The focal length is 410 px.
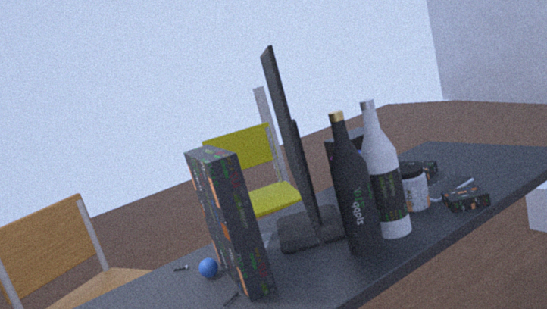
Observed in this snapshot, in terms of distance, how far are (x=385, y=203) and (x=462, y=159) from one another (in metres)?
0.508

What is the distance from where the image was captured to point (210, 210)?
839 millimetres

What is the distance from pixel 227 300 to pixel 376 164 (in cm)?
40.2

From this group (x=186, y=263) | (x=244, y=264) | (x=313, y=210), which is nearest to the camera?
(x=313, y=210)

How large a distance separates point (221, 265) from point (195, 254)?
0.487 feet

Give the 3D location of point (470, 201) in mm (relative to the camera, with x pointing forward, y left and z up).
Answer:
(889, -441, -104)

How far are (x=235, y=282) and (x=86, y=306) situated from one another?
377mm

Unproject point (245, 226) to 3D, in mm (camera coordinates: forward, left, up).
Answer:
(757, 53, -135)

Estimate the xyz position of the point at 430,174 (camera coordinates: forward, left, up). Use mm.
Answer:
(1138, -448, -57)

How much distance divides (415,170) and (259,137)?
1.608 meters

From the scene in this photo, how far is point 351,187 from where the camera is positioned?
79.1 centimetres

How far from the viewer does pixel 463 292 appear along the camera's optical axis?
5.828 ft

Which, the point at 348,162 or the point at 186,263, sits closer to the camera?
the point at 348,162

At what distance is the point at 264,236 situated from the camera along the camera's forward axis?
106.1 cm

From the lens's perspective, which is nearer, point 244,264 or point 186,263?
point 244,264

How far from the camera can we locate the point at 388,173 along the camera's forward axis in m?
0.831

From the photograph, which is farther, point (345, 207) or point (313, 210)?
point (345, 207)

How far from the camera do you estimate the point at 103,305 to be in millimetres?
938

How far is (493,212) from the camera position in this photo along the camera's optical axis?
0.891 m

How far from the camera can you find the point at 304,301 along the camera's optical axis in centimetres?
73.3

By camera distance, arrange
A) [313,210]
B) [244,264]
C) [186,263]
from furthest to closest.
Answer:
[186,263], [244,264], [313,210]

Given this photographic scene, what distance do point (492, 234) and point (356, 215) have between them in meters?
1.730

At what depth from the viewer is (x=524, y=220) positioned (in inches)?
86.71
